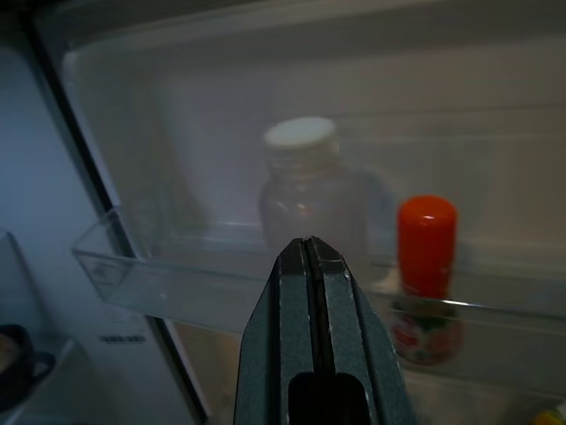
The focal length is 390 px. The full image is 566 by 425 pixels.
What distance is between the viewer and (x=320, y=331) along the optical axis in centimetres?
7.2

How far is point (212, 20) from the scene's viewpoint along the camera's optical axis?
0.263m

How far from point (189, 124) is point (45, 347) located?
0.389m

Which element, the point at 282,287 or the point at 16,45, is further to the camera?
the point at 16,45

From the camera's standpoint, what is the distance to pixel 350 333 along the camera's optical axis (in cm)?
7.2

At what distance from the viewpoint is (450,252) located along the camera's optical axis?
0.201m

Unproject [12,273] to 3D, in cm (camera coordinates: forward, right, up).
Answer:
(47.4, -33.5, -7.5)

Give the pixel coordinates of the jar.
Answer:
(307, 180)

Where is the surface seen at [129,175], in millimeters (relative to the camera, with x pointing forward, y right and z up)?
(333, -132, 31)

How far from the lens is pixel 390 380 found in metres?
0.067

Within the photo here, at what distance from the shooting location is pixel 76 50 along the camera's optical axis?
0.304 metres

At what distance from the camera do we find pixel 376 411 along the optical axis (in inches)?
2.47

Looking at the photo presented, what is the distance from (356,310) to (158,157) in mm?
308

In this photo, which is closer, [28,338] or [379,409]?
[379,409]

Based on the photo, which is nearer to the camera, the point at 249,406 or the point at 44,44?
the point at 249,406

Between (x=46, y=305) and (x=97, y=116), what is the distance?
1.039 feet

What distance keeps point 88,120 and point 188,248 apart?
13.8cm

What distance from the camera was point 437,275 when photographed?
206mm
